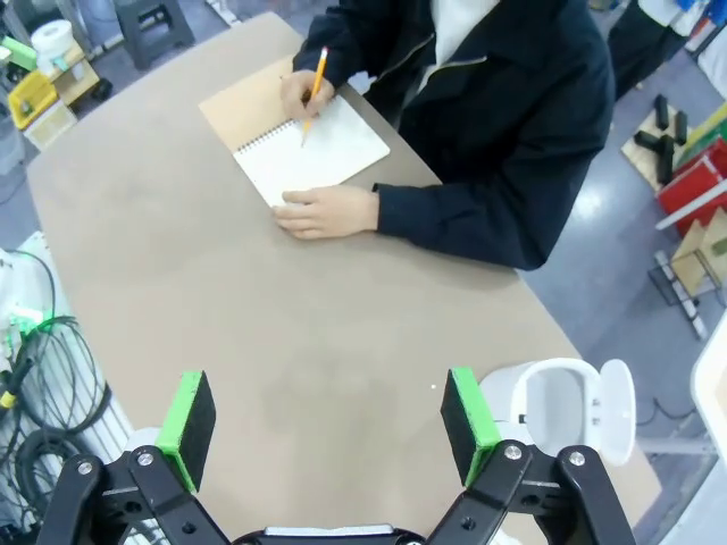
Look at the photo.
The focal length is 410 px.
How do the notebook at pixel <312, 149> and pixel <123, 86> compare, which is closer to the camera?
the notebook at pixel <312, 149>

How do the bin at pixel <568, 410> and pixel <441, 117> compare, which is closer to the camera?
the bin at pixel <568, 410>

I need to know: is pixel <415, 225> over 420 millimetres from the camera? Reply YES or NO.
YES

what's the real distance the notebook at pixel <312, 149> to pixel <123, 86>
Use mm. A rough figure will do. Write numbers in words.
one thousand seven hundred thirty-five millimetres

